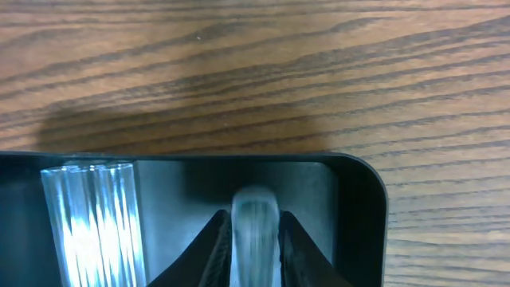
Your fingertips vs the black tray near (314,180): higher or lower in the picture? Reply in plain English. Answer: The fingertips are lower in the picture.
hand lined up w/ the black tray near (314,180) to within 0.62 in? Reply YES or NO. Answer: NO
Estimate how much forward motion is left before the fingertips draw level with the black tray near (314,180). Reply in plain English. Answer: Along where the gripper points, the separation between its tips and the black tray near (314,180) is 5.0 cm.
